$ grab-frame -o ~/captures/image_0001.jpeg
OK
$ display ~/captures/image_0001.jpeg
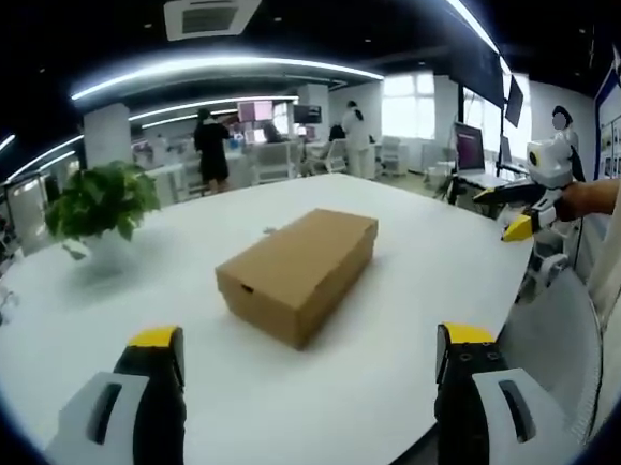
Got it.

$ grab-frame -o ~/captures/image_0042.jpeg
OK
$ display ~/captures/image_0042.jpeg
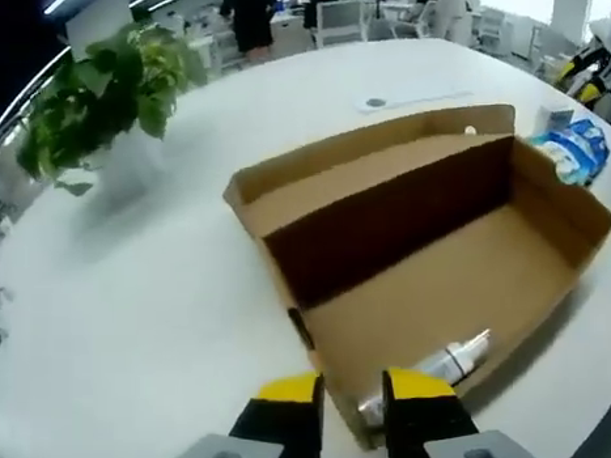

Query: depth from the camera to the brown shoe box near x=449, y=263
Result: 0.242 m
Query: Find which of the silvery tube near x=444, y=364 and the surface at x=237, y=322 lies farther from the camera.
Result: The surface at x=237, y=322
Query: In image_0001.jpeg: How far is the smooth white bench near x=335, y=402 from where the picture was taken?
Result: 0.211 m
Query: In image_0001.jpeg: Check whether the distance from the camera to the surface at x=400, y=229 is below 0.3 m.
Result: No
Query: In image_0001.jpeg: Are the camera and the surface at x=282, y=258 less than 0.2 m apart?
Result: No
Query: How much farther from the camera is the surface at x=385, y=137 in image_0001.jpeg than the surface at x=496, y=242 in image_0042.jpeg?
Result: 4.300 m
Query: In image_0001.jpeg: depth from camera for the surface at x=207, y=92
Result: 4.752 m
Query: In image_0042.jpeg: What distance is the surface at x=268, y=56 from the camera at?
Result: 2.356 m
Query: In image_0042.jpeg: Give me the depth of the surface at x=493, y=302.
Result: 0.204 m
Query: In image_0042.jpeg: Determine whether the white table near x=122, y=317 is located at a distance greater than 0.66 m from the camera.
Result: No
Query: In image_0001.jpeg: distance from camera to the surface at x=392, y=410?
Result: 0.189 m
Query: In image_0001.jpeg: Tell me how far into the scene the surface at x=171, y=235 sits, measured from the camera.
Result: 0.655 m
